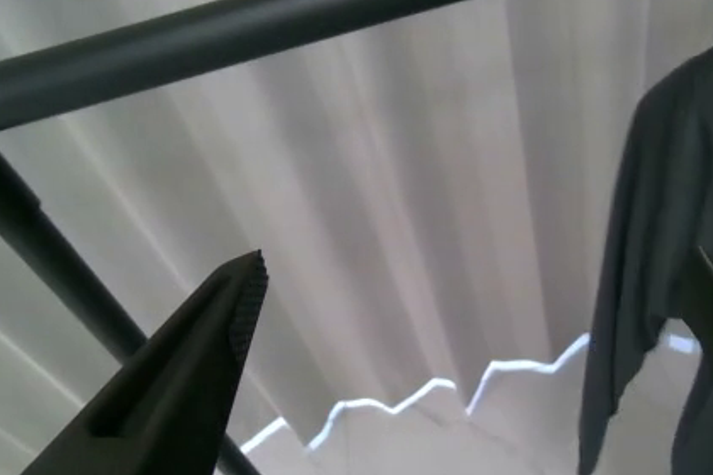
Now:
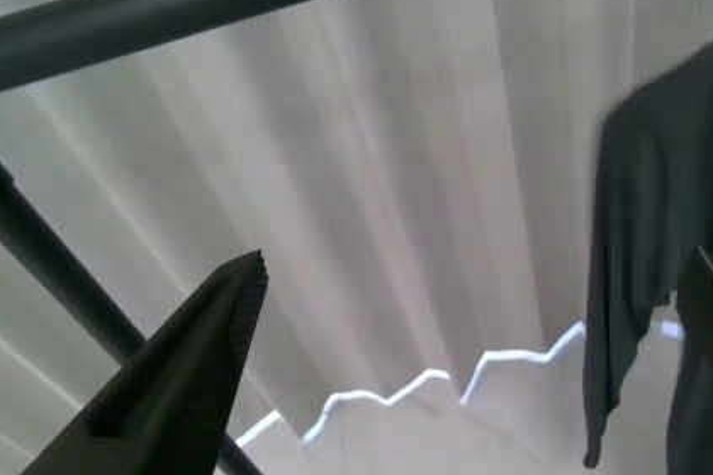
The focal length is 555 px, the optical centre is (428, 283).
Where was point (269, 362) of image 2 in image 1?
[274, 367]
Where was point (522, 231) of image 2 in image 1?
[530, 243]
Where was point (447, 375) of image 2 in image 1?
[452, 385]
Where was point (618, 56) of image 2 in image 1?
[630, 72]
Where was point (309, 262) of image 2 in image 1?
[318, 270]
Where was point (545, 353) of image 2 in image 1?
[552, 364]
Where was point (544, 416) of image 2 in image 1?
[548, 427]
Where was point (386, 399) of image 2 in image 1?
[391, 408]
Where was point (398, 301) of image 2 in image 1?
[405, 310]
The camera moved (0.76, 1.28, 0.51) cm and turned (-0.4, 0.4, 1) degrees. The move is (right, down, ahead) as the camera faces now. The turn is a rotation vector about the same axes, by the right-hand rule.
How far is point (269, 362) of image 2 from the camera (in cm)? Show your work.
Same point in image 1: (274, 367)
Lens distortion: small
Without the rotation = (274, 367) rotated by (0.4, -0.4, -1) degrees = (271, 366)
Shift in y = 366 - 362 = 4 px, too small to triangulate
Depth ~ 122.6 cm
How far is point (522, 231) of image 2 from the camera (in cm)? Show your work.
Same point in image 1: (530, 243)
Lens distortion: small
Without the rotation = (530, 243) rotated by (0.4, -0.4, -1) degrees = (525, 237)
Shift in y = 237 - 231 = 6 px, too small to triangulate
Depth ~ 112.7 cm
